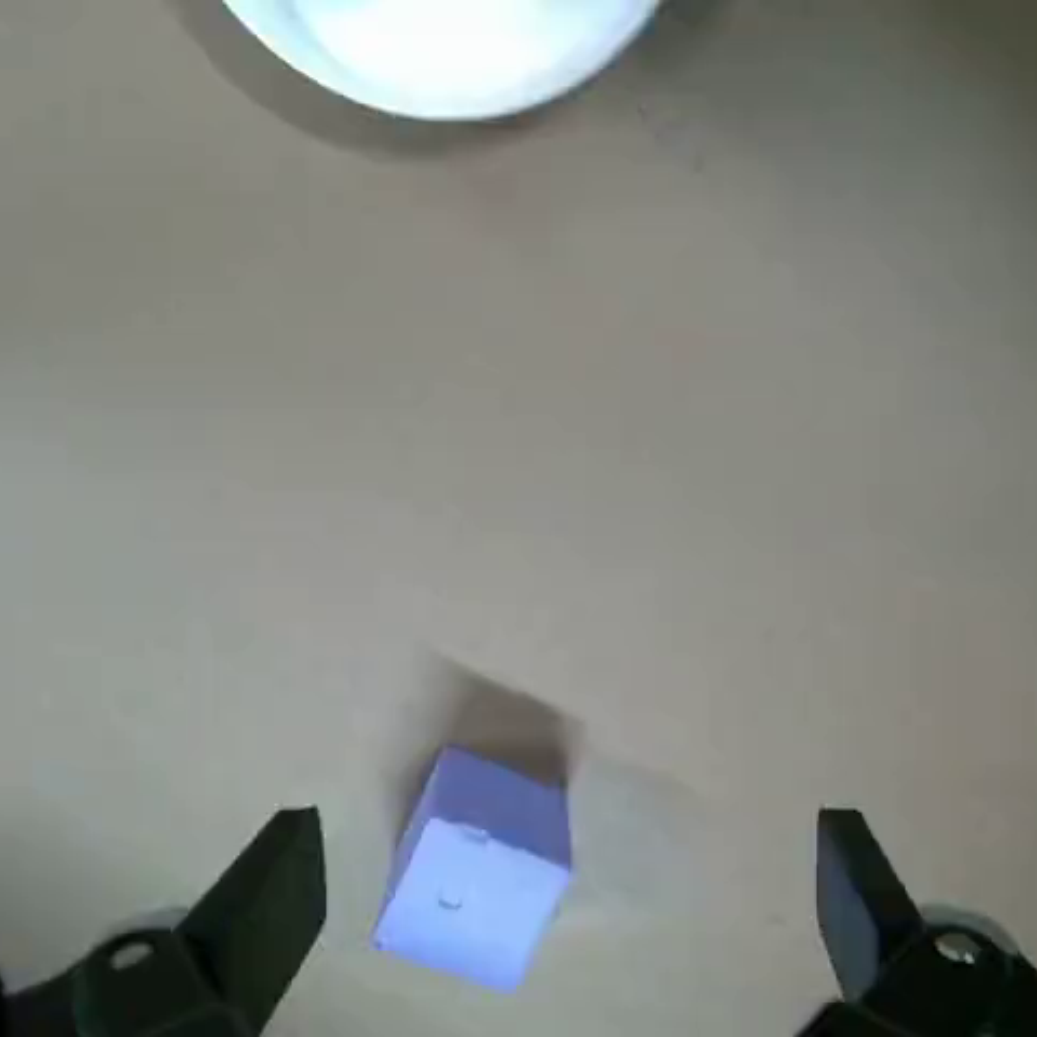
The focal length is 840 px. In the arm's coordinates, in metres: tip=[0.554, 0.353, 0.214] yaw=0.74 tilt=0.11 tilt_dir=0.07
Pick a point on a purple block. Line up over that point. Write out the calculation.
Purple block: at (482, 858)
Where the gripper would land: (563, 563)
Gap right in the picture ≈ -0.032 m
Gap up in the picture ≈ -0.091 m
Picture right, in the arm's axes = (cos(yaw), sin(yaw)) = (cos(0.74), sin(0.74)) = (0.738, 0.674)
Picture up, in the arm's axes = (-sin(yaw), cos(yaw)) = (-0.674, 0.738)
Move = gap right × picture right + gap up × picture up = -0.032 × (0.738, 0.674) + (-0.091) × (-0.674, 0.738) = (0.038, -0.089) m
Goal = tip + move = (0.554, 0.353) + (0.038, -0.089) = (0.592, 0.264) m
Distance to move = √(0.038² + (-0.089)²) = 0.097 m
Lined up before moving (within 0.02 m)? 0.097 ≥ 0.02, so no
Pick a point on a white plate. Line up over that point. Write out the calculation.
White plate: at (426, 59)
Where the gripper would land: (563, 563)
Gap right in the picture ≈ -0.046 m
Gap up in the picture ≈ 0.192 m
Picture right, in the arm's axes = (cos(yaw), sin(yaw)) = (cos(0.74), sin(0.74)) = (0.738, 0.674)
Picture up, in the arm's axes = (-sin(yaw), cos(yaw)) = (-0.674, 0.738)
Move = gap right × picture right + gap up × picture up = -0.046 × (0.738, 0.674) + 0.192 × (-0.674, 0.738) = (-0.163, 0.111) m
Goal = tip + move = (0.554, 0.353) + (-0.163, 0.111) = (0.391, 0.464) m
Distance to move = √((-0.163)² + 0.111²) = 0.197 m
Lined up before moving (within 0.02 m)? 0.197 ≥ 0.02, so no
